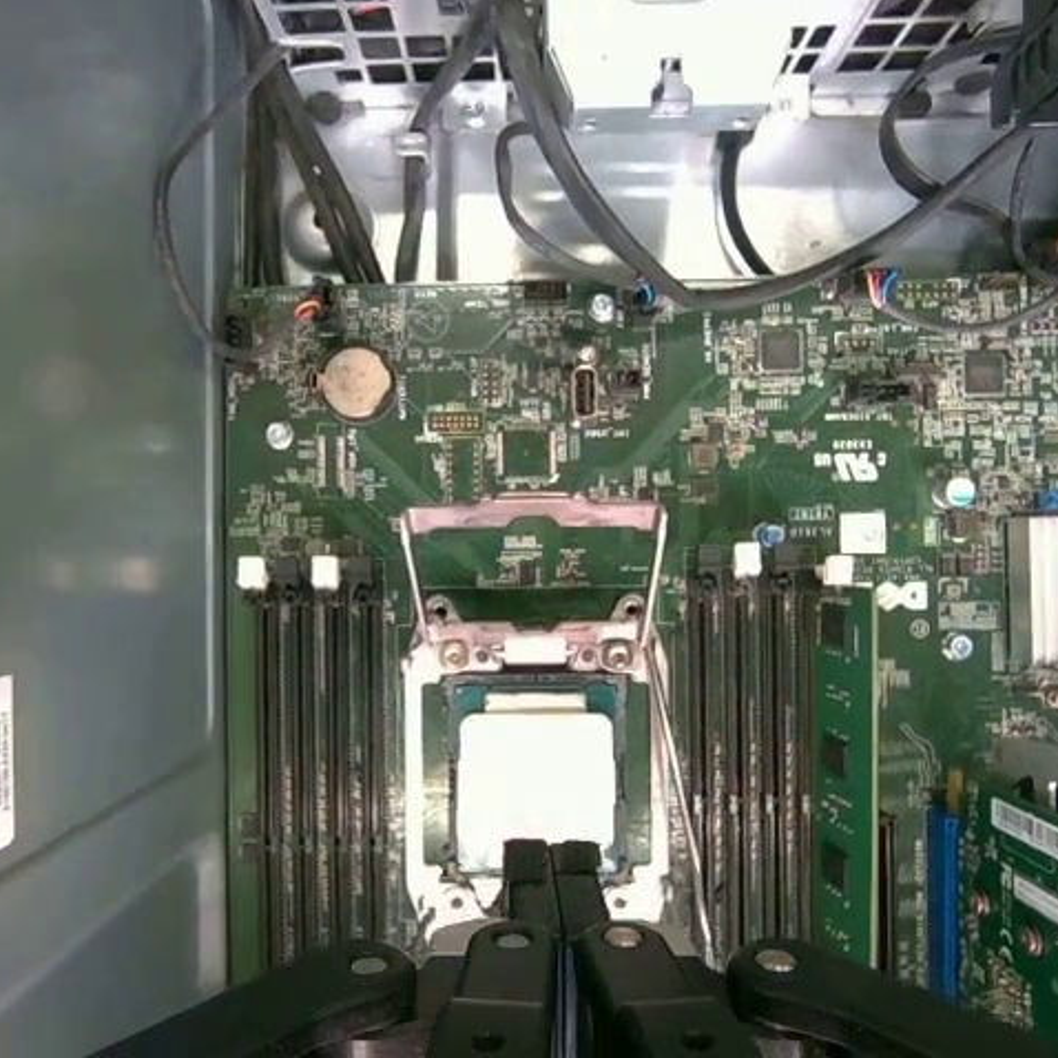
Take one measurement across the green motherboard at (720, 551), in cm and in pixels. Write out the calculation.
Real span: about 18.3 cm
Edges: (717, 954), (722, 312)
Span in the image = sqrt((722 - 717)^2 + (954 - 312)^2) = 642 px
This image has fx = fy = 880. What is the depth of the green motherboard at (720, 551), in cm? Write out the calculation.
Distance = focal length * real span / span in the image = 880 * 18.3 / 642 = 25.1 cm
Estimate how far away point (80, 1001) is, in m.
0.180
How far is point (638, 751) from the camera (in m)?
0.250
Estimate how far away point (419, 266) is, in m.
0.272
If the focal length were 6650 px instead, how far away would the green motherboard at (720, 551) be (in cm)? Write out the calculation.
Distance = focal length * real span / span in the image = 6650 * 18.3 / 642 = 189.6 cm
